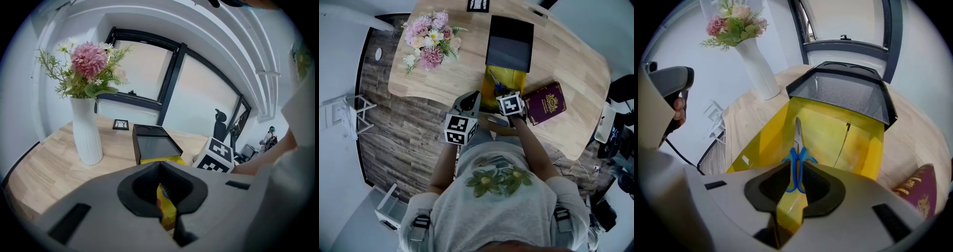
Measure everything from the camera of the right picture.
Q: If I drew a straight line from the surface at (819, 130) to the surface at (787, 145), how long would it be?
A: About 74 mm, straight-line.
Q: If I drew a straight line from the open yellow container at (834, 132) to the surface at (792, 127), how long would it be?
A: About 95 mm, straight-line.
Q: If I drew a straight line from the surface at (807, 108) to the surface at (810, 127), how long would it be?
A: About 59 mm, straight-line.
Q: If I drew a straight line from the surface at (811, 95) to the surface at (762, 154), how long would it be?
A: About 166 mm, straight-line.
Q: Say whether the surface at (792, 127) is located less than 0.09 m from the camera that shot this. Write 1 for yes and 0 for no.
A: 0
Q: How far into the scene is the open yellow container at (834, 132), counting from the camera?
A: The open yellow container at (834, 132) sits about 143 mm away.
